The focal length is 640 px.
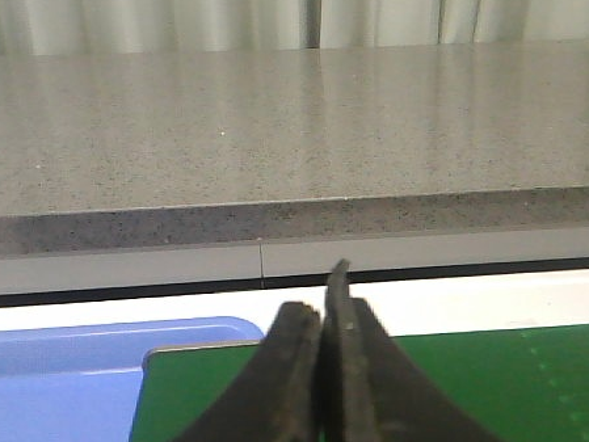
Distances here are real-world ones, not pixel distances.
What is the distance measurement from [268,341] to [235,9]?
3.471 ft

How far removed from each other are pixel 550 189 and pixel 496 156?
81mm

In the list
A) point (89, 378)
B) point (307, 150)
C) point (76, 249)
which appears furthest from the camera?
point (307, 150)

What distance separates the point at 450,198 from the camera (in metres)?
0.58

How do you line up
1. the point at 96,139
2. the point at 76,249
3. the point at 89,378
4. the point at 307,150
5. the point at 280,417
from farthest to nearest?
the point at 96,139
the point at 307,150
the point at 76,249
the point at 89,378
the point at 280,417

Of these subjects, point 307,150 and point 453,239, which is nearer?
point 453,239

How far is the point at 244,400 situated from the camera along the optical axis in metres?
0.08

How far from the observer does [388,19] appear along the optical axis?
110.1cm

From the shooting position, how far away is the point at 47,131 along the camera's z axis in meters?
0.77

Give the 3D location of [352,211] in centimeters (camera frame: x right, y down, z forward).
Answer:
(5.3, -0.8, 58.9)

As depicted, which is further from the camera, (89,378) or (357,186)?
(357,186)

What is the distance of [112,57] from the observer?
108.4 cm

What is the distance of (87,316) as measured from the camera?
1.949 feet

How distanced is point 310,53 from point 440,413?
1.05 metres

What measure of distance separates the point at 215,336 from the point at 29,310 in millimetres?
199

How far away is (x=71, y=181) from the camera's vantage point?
63.7 centimetres

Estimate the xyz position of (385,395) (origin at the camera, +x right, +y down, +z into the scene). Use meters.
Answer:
(0.011, 0.022, 0.082)

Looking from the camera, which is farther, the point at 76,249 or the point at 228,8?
the point at 228,8

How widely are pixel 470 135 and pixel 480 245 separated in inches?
6.06

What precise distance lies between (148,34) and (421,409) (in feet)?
3.58

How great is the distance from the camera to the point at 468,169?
2.043 ft

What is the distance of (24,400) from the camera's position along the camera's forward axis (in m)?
0.50

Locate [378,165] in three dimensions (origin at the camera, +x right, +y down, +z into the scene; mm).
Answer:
(84, -55, 638)
